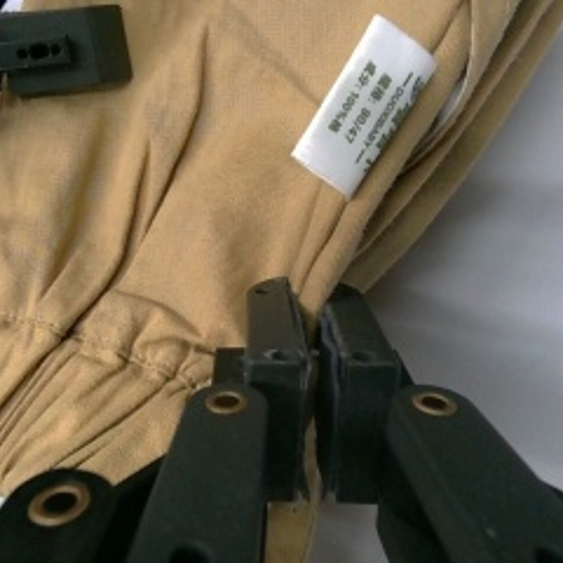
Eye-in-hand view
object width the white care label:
1.4 centimetres.
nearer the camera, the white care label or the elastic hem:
The white care label.
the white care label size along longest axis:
2.8 centimetres.
